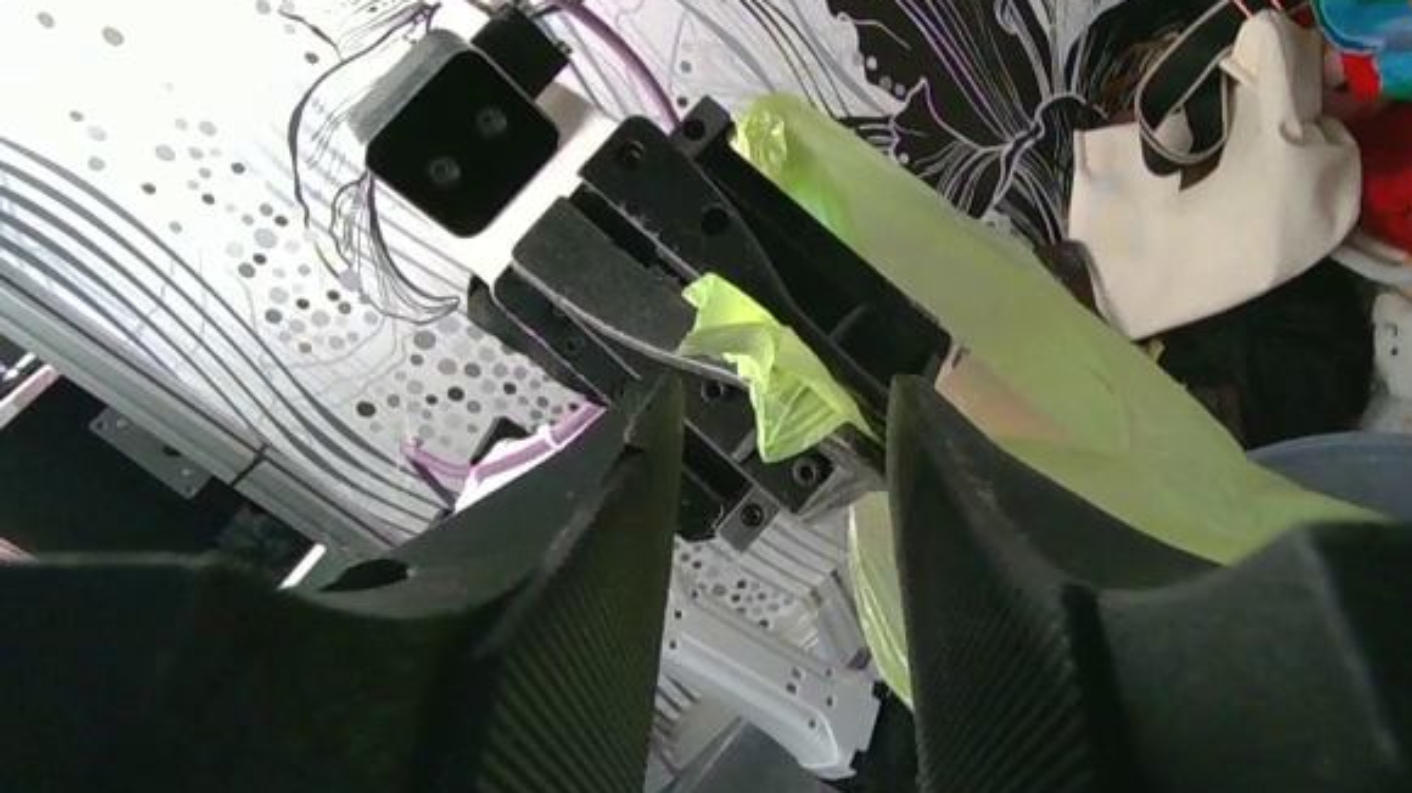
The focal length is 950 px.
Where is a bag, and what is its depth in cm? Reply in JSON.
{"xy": [1181, 251], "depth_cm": 81.8}
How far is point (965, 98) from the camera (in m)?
0.906
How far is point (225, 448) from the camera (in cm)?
79.7
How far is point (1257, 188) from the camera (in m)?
0.732
